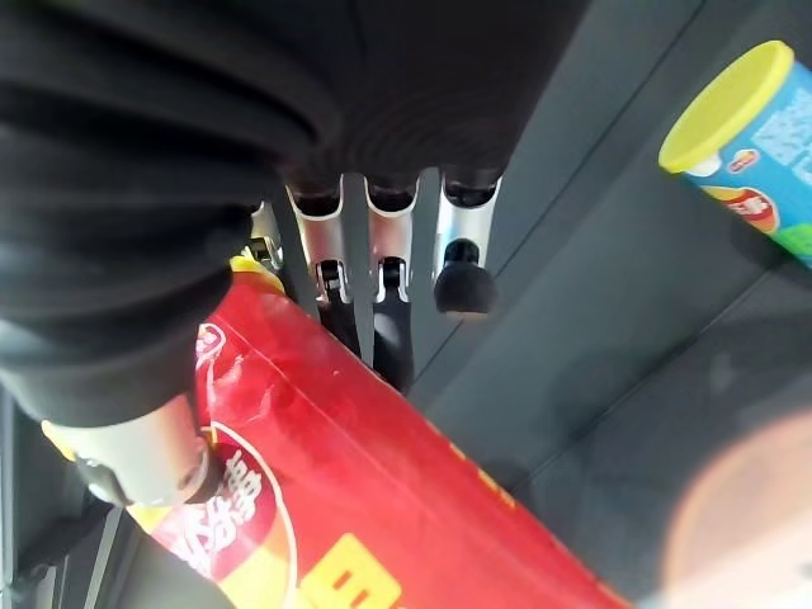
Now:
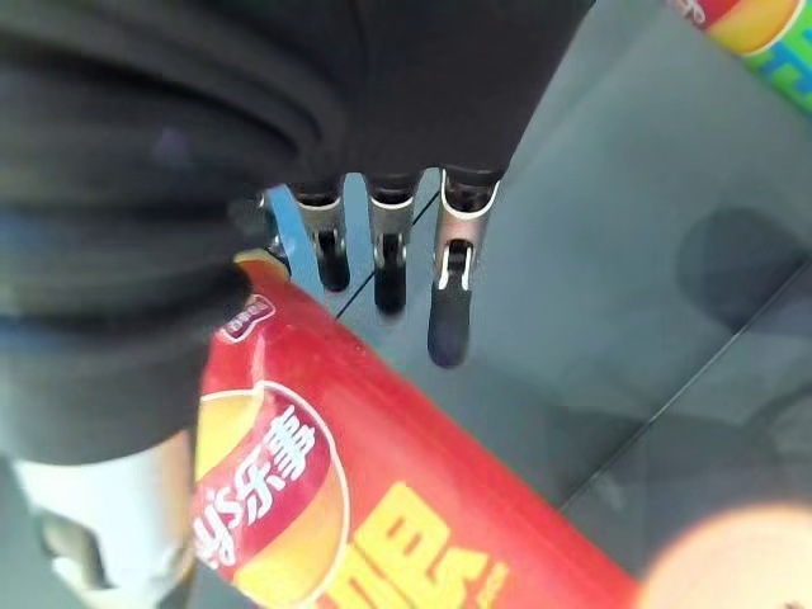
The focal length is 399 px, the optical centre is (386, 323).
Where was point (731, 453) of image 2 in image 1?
[785, 355]
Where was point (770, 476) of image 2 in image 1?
[804, 374]
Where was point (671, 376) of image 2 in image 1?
[752, 301]
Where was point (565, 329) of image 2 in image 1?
[672, 277]
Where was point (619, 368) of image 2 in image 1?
[713, 299]
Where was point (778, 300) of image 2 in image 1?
out of view
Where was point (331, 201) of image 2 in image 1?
on the gripper
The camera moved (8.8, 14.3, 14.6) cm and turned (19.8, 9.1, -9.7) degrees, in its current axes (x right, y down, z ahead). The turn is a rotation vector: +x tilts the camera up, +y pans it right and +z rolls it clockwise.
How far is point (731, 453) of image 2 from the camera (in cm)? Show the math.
In image 1: (785, 355)
Lens distortion: small
With the camera's turn undone = (785, 355) rotated by (-19.8, -9.1, 9.7) degrees = (689, 552)
Disparity in y = 552 - 453 = 99 px
Pixels from centre = 552 - 323 = 229 px
Depth = (focal length · move down - pixels from centre · move ahead) / disparity = (399 · 14.3 - 229 · 14.6) / 99 = (5705.7 - 3343.4) / 99 = 2362.3 / 99 = 23.9 cm
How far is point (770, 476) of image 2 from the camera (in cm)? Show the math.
In image 1: (804, 374)
Lens distortion: small
With the camera's turn undone = (804, 374) rotated by (-19.8, -9.1, 9.7) degrees = (708, 575)
Disparity in y = 575 - 476 = 99 px
Pixels from centre = 575 - 323 = 252 px
Depth = (focal length · move down - pixels from centre · move ahead) / disparity = (399 · 14.3 - 252 · 14.6) / 99 = (5705.7 - 3679.2) / 99 = 2026.5 / 99 = 20.5 cm
